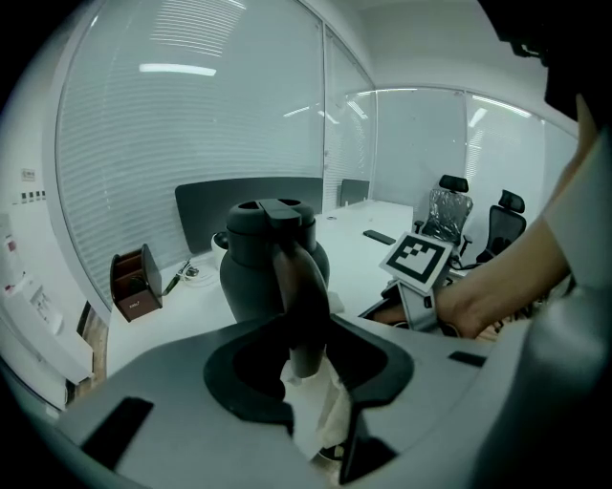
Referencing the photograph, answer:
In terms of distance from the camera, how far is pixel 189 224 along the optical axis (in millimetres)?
399

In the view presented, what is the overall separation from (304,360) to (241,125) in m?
0.721

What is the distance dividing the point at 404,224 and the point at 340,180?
2.031 feet

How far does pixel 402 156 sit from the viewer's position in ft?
4.920

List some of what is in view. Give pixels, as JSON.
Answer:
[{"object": "white wad", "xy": [317, 410]}]

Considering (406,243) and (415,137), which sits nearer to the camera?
(406,243)

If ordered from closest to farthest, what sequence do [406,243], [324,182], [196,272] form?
[406,243], [196,272], [324,182]

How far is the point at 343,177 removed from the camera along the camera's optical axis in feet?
3.818

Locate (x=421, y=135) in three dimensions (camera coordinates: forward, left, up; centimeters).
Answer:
(126.3, -145.2, 139.8)

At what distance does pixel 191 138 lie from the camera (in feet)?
1.125

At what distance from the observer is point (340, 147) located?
101.6 cm

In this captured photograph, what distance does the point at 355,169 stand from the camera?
51.36 inches

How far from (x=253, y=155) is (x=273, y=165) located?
0.113 m

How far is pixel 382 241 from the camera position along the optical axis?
1.944ft

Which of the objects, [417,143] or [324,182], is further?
[417,143]

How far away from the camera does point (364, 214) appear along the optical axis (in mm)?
1056

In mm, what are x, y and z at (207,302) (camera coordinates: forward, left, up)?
(280, 225, -131)

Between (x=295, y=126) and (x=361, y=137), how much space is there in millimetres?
1030
